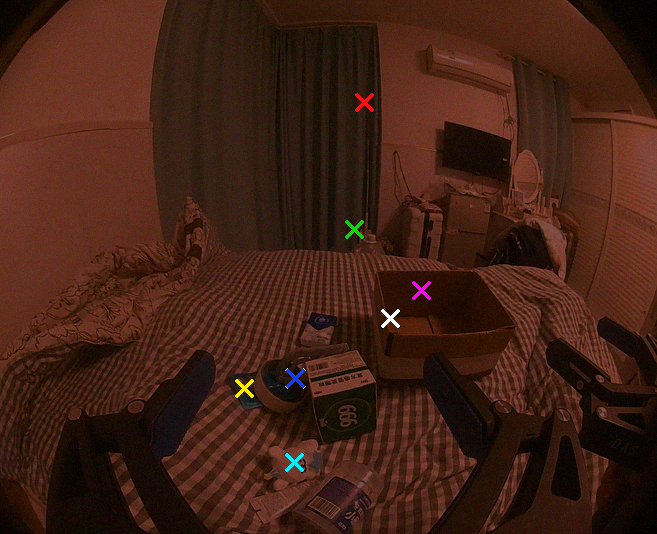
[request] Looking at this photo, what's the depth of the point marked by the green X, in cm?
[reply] 237.0
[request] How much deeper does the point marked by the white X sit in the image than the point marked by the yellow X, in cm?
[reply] 16.9
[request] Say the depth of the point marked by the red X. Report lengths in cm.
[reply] 184.6
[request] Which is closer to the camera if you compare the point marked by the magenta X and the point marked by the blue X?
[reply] point marked by the blue X
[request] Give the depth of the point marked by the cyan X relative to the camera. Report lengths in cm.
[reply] 22.4
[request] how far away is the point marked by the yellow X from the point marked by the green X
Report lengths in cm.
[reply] 217.9
